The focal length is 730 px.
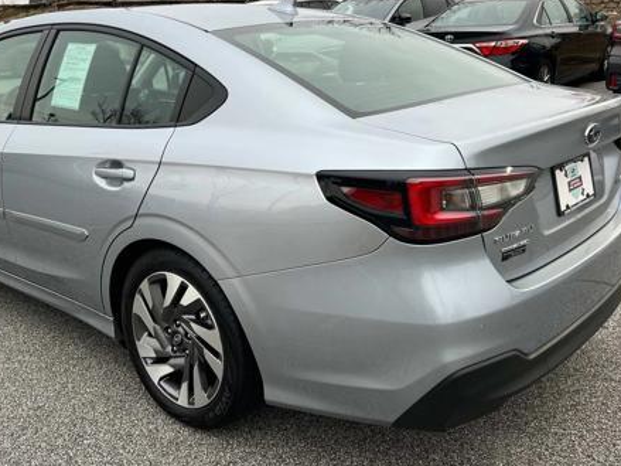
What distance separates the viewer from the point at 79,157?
9.16 feet

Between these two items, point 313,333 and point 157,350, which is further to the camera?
point 157,350

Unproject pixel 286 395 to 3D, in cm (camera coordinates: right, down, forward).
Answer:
(-8, 52, 233)

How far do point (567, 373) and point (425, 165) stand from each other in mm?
1514

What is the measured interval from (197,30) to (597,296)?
171 cm

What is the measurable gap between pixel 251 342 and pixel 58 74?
1606 millimetres

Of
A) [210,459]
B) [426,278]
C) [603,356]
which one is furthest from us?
[603,356]

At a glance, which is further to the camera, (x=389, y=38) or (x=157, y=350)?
(x=389, y=38)

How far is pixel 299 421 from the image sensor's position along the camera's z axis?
277 centimetres

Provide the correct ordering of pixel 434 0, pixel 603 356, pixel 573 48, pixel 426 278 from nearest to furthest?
pixel 426 278 < pixel 603 356 < pixel 573 48 < pixel 434 0

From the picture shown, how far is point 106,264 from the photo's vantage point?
2768 millimetres

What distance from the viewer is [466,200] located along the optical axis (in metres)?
2.02

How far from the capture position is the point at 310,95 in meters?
2.38

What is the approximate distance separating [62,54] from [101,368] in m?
1.40

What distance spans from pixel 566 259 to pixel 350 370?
0.80 metres

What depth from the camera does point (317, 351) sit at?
2.19 m

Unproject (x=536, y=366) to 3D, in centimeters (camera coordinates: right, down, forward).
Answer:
(67, 39, 223)

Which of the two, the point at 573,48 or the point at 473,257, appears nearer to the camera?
the point at 473,257

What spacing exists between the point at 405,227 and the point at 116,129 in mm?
1290

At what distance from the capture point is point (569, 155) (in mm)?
2395

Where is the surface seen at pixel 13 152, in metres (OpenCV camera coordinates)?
(-1.30, -0.35, 3.12)

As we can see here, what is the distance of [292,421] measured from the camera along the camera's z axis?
2769 millimetres

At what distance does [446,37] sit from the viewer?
29.5 ft
